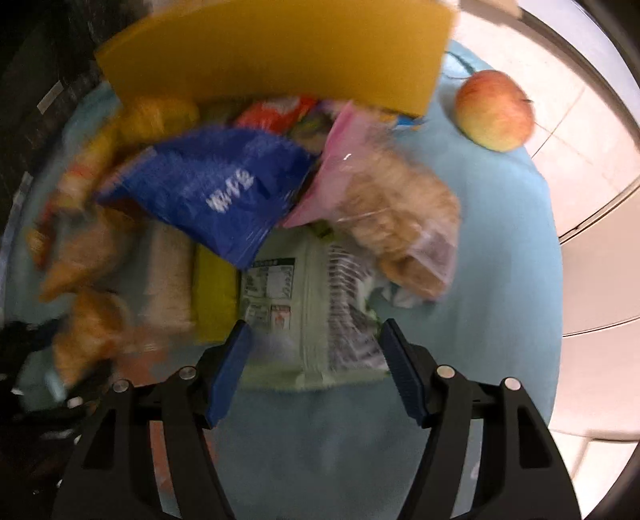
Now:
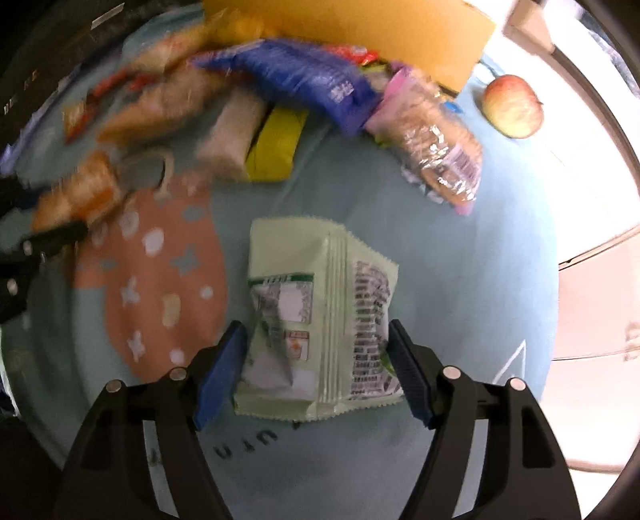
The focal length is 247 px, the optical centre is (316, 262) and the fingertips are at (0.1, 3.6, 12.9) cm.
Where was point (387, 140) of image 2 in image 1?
[332, 231]
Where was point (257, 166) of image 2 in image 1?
[200, 320]
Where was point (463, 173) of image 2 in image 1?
[435, 262]
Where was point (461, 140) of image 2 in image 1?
[432, 208]
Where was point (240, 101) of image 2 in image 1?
[165, 230]
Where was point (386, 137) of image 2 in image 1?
[329, 228]
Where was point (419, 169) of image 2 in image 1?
[380, 263]
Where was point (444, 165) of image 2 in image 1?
[410, 255]
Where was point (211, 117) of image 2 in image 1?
[143, 248]
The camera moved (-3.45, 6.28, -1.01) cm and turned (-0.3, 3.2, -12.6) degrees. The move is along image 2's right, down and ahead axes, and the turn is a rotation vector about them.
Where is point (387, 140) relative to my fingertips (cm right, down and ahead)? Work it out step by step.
Match in image 1: (332, 231)
Lens distortion: too large to triangulate
Depth ≈ 14.5 cm
Right of the camera ≈ 4.7 cm
Down from the camera ≈ -8.1 cm
From the fingertips = (right, down, depth) − fingertips = (4.7, -8.1, 14.5) − (0.1, 3.6, 12.9) = (4.6, -11.7, 1.6) cm
Between the fingers? no
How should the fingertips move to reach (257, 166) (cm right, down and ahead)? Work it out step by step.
Match in image 1: (200, 320)
Lens distortion: too large to triangulate
Depth ≈ 13.5 cm
Right of the camera ≈ -3.5 cm
Down from the camera ≈ -5.7 cm
From the fingertips = (right, down, depth) − fingertips = (-3.5, -5.7, 13.5) − (0.1, 3.6, 12.9) = (-3.6, -9.3, 0.6) cm
Between the fingers? no
